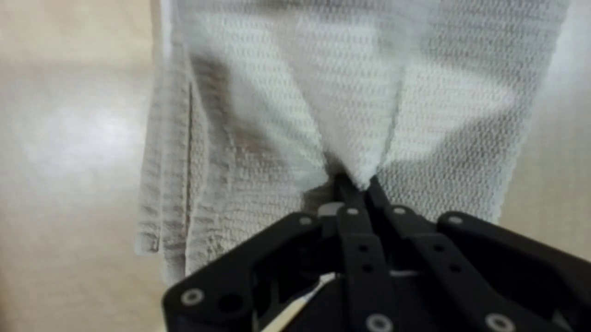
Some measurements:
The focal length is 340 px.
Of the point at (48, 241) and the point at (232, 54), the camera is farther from the point at (48, 241).
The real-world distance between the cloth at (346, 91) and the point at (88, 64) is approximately 12 centimeters.
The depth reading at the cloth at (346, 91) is 14 centimeters.
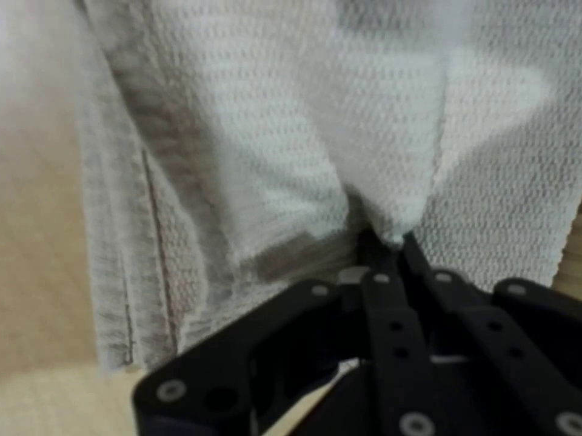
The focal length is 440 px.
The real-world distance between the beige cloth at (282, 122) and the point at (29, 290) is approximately 11 centimeters.
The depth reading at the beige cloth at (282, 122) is 14 centimeters.
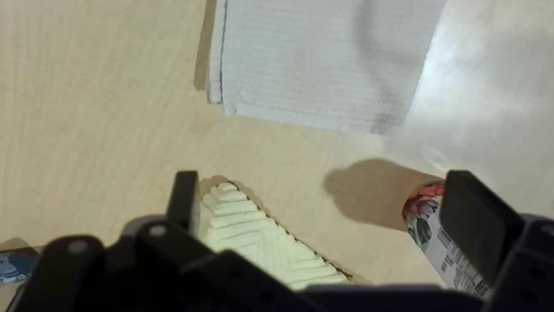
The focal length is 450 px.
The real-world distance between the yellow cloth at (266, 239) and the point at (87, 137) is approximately 19 centimeters.
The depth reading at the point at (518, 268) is 10 centimeters.
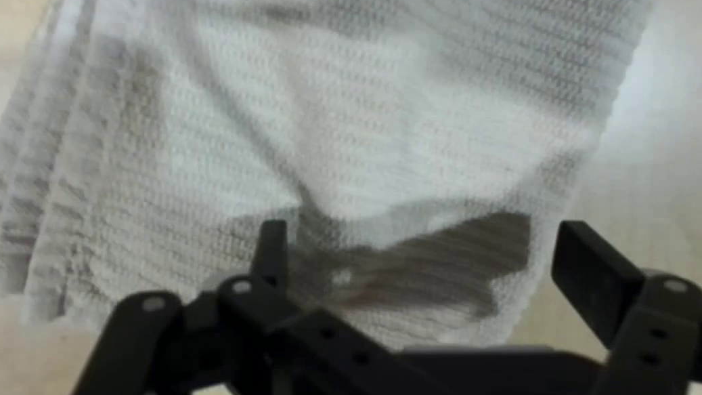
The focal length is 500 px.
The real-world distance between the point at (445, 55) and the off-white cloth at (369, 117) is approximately 3 centimeters.
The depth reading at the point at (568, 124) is 18 centimeters.
